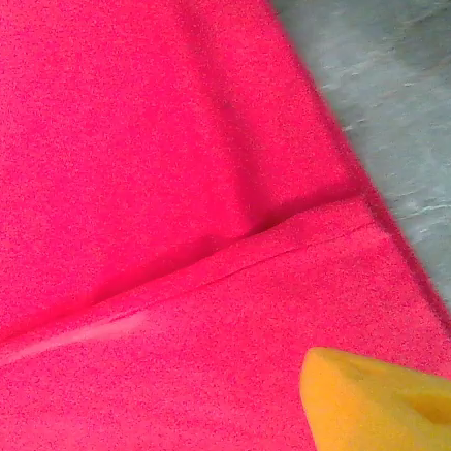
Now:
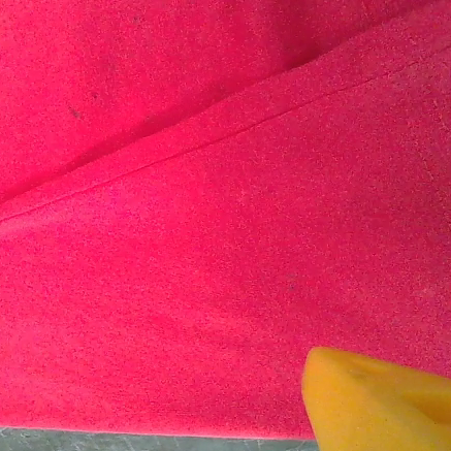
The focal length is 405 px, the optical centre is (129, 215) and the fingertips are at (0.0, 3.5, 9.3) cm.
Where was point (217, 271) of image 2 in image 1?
[221, 375]
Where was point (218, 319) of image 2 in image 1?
[225, 410]
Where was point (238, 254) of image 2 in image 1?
[235, 362]
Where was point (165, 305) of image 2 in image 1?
[180, 400]
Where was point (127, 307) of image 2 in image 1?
[148, 401]
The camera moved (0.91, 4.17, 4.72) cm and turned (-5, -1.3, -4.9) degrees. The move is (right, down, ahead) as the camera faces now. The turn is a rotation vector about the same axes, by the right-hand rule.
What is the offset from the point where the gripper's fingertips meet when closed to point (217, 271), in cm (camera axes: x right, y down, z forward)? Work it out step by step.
Same point in image 1: (221, 375)
Lens distortion: small
Corrected for the turn = (221, 375) rotated by (5, 1.3, 4.9) degrees = (216, 343)
Disparity in y = 343 − 271 = 72 px
Pixels from centre = 343 − 215 = 128 px
Depth = (focal length × move down − pixels from centre × move ahead) / disparity = (405 × 4.17 − 128 × 4.72) / 72 = (1688.85 − 604.16) / 72 = 1084.69 / 72 = 15.1 cm
Right of the camera = (x − centre x) × depth / focal length = (217 − 129) × 15.1 / 405 = 3.3 cm
Down from the camera = (y − centre y) × depth / focal length = (271 − 215) × 15.1 / 405 = 2.1 cm
From the fingertips = (right, down, depth) − fingertips = (3.3, 2.1, 15.1) − (0.0, 3.5, 9.3) = (3.3, -1.4, 5.8) cm
Would closing now pinch that exact spot? no
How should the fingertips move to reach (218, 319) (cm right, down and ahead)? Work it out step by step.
Same point in image 1: (225, 410)
Lens distortion: small
Corrected for the turn = (225, 410) rotated by (5, 1.3, 4.9) degrees = (216, 377)
Disparity in y = 377 − 319 = 58 px
Pixels from centre = 377 − 215 = 162 px
Depth = (focal length × move down − pixels from centre × move ahead) / disparity = (405 × 4.17 − 162 × 4.72) / 58 = (1688.85 − 764.64) / 58 = 924.21 / 58 = 15.9 cm
Right of the camera = (x − centre x) × depth / focal length = (218 − 129) × 15.9 / 405 = 3.5 cm
Down from the camera = (y − centre y) × depth / focal length = (319 − 215) × 15.9 / 405 = 4.1 cm
From the fingertips = (right, down, depth) − fingertips = (3.5, 4.1, 15.9) − (0.0, 3.5, 9.3) = (3.5, 0.6, 6.6) cm
Would closing now pinch that exact spot? no
